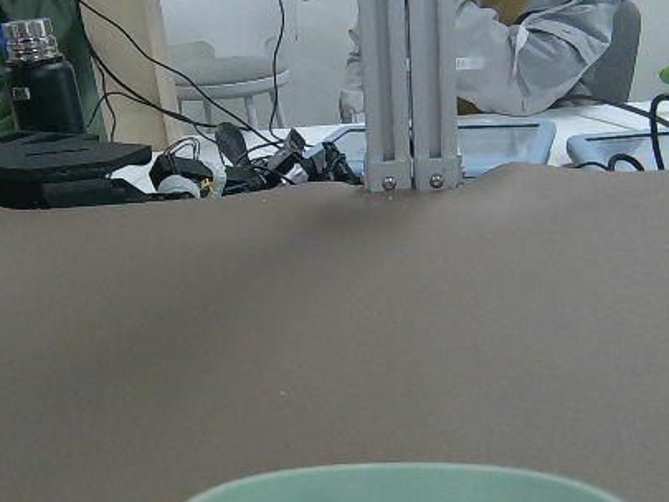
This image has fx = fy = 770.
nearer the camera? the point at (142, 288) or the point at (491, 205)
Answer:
The point at (142, 288).
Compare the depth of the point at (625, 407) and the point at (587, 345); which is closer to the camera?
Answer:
The point at (625, 407).
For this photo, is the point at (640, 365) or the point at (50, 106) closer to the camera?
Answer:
The point at (640, 365).
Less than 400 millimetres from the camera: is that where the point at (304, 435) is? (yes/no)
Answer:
Yes.
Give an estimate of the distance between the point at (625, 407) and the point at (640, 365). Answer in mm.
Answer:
33 millimetres.
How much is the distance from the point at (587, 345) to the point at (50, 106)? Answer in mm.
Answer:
644 millimetres.
